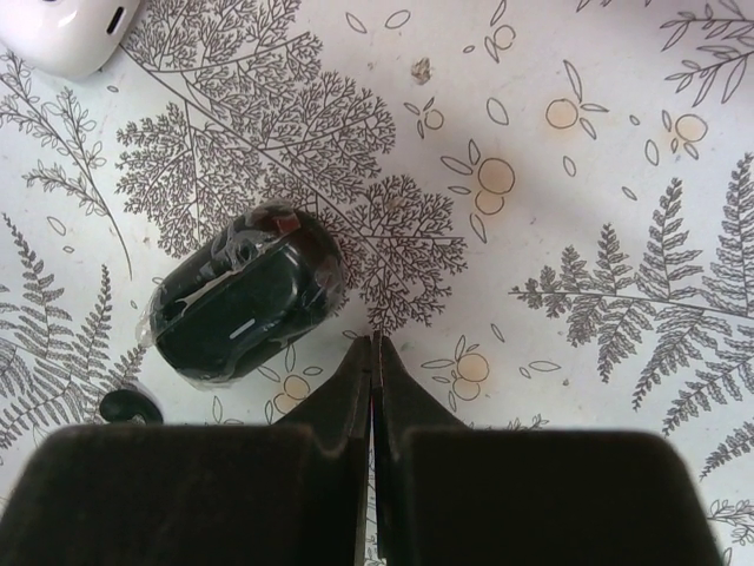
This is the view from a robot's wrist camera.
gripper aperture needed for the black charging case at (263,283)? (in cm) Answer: About 4 centimetres.
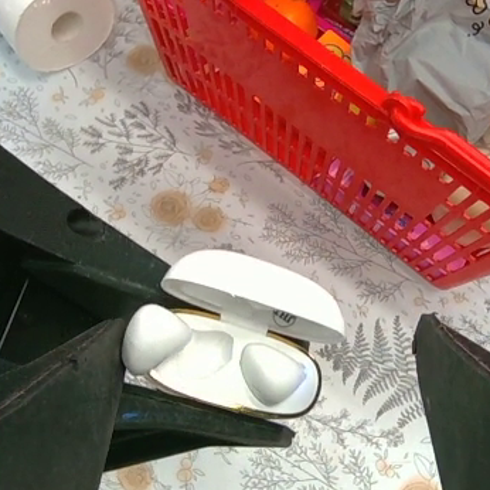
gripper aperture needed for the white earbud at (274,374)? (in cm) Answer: About 2 centimetres.
